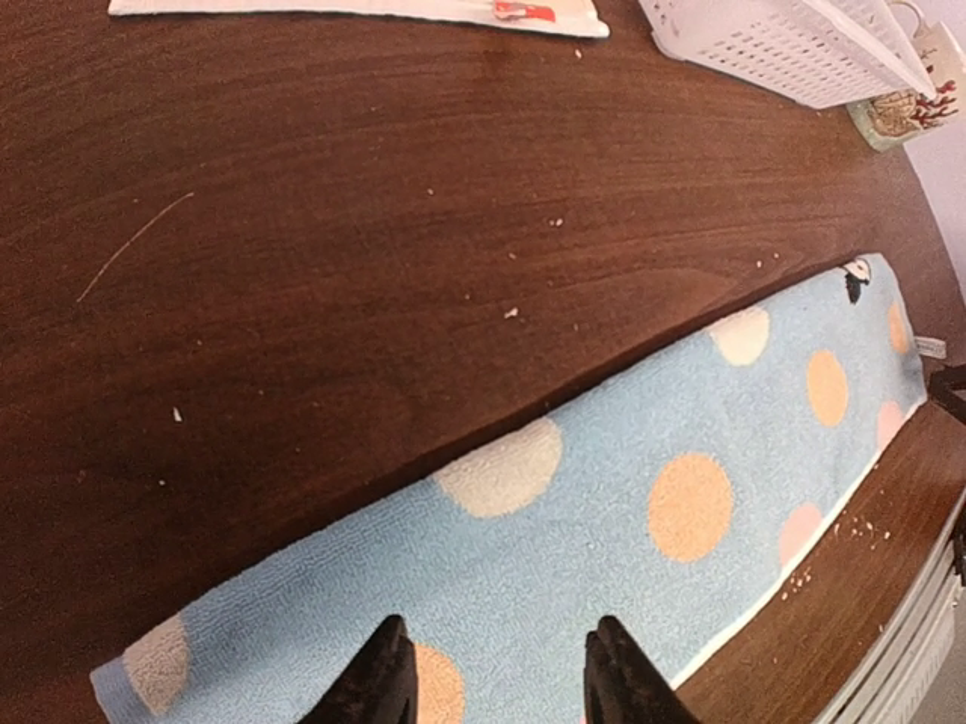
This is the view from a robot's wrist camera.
range to the blue towel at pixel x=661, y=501 from gripper tips:
115 mm.
the white perforated basket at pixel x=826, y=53 left-right relation to gripper:
Right.
the white perforated basket vert. offset from the gripper's centerline, wrist cam:
176 mm up.
TCP approach offset of the white perforated basket:
225 mm.
